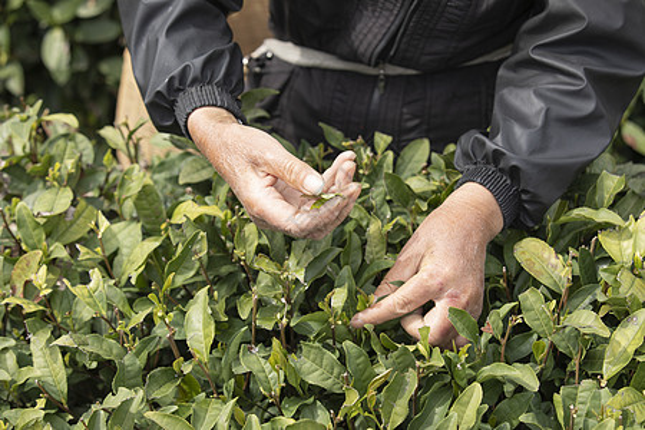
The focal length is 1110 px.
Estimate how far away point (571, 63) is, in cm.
131.4
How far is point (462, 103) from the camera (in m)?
1.609
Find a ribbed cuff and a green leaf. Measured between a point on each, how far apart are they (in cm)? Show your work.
Ribbed cuff: at (202, 101), depth: about 134.2 cm
Green leaf: at (199, 326), depth: about 116.9 cm
Difference across the image: about 25.4 cm
Depth difference = 134.2 - 116.9 = 17.3 cm
Straight-line distance = sqrt(difference across the image^2 + depth difference^2) = sqrt(25.4^2 + 17.3^2) = 30.7 cm
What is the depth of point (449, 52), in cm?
152.1
